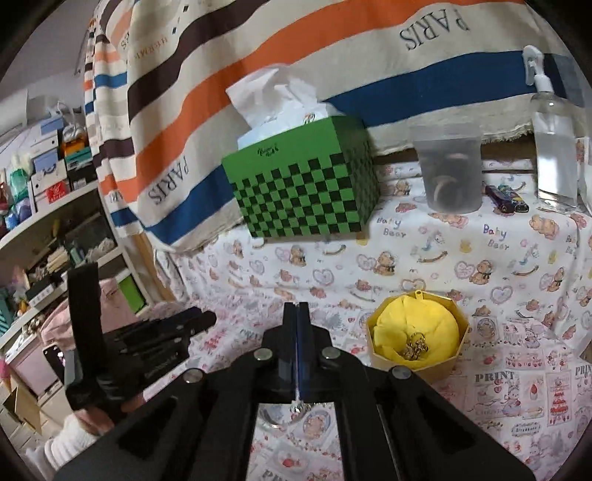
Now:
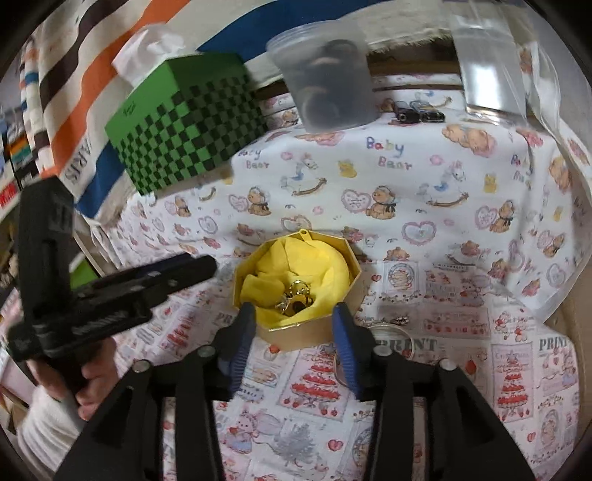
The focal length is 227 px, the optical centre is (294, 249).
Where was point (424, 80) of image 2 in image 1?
[508, 166]
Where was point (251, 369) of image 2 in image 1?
hidden
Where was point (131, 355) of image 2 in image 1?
hidden
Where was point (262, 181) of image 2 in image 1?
[395, 247]
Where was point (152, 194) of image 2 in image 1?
[261, 238]
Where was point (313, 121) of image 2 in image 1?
[442, 203]
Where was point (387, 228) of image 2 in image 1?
[480, 291]
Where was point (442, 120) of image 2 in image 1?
[527, 211]
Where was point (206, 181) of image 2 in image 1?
[337, 238]
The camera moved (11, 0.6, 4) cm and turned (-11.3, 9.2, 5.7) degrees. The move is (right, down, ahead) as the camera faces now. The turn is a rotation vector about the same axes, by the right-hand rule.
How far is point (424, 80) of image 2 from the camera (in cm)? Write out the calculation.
Match in image 1: (508, 166)
Lens distortion: too large to triangulate
Depth: about 17.5 cm
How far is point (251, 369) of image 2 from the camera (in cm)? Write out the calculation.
Match in image 1: hidden, so can't triangulate
Depth: about 18.1 cm
